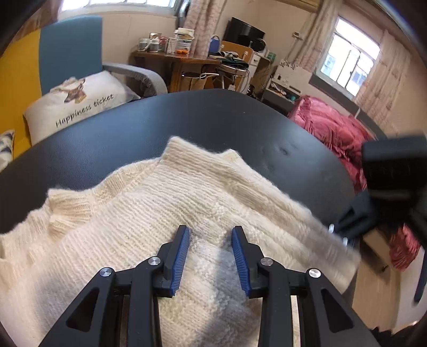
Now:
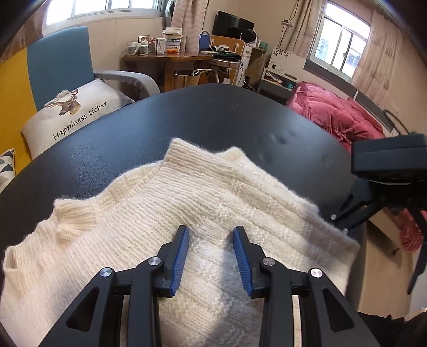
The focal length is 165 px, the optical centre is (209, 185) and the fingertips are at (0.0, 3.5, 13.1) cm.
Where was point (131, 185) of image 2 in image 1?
[128, 180]
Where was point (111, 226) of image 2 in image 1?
[107, 221]
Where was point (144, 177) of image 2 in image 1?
[142, 173]
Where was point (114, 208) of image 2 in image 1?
[110, 202]
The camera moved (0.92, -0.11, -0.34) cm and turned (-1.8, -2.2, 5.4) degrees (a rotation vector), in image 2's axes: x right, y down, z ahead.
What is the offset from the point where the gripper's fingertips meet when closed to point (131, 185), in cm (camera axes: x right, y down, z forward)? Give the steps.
Match in image 1: (128, 180)
Lens distortion: small
Corrected for the turn = (128, 180) rotated by (1.8, 2.2, -5.4) degrees = (135, 182)
Parallax in x = 135 - 131 = 4 px, too small to triangulate
Depth ≈ 14.1 cm
Right of the camera ≈ -7.3 cm
Down from the camera ≈ 0.0 cm
Offset = (right, down, depth) - fingertips = (-7.3, 0.0, 14.1) - (0.0, 3.5, 13.1) = (-7.3, -3.5, 1.0) cm
Between the fingers? no
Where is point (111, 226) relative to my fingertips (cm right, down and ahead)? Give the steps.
Match in image 1: (107, 221)
Lens distortion: too large to triangulate
Depth ≈ 11.3 cm
Right of the camera ≈ -8.0 cm
Down from the camera ≈ 3.3 cm
Offset = (right, down, depth) - fingertips = (-8.0, 3.3, 11.3) - (0.0, 3.5, 13.1) = (-8.0, -0.2, -1.8) cm
Between the fingers? no
